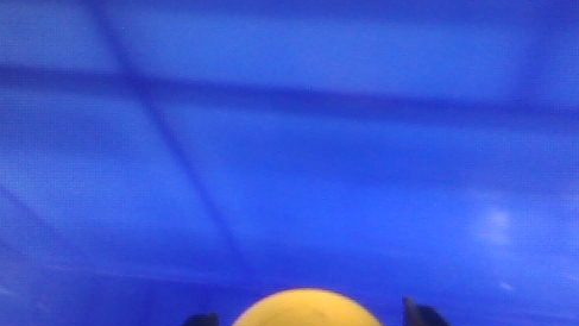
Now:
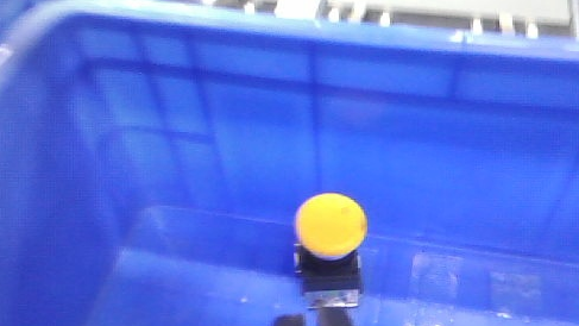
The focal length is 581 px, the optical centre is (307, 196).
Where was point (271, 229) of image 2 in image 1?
[166, 294]
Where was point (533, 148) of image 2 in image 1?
out of view
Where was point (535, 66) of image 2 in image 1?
out of view
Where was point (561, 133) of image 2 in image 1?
out of view
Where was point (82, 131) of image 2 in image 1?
out of view
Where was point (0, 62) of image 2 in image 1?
out of view
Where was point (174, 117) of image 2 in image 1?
out of view
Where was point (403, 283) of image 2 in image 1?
out of view
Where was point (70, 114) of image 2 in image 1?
out of view
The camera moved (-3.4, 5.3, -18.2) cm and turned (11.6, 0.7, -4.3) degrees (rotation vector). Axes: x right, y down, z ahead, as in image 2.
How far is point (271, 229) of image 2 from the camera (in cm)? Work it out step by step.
In image 1: (166, 294)
Lens distortion: small
Without the rotation = (166, 294) rotated by (-11.6, -0.7, 4.3) degrees = (138, 409)
Disparity in y = 409 - 229 = 180 px
Pixels from centre = 409 - 196 = 213 px
Depth = (focal length * move down - pixels from centre * move ahead) / disparity = (581 * 5.3 - 213 * (-18.2)) / 180 = (3079.3 - (-3876.6)) / 180 = 6955.9 / 180 = 38.6 cm
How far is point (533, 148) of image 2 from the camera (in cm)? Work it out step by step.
In image 1: out of view, so can't triangulate
Estimated depth ~ 29.1 cm
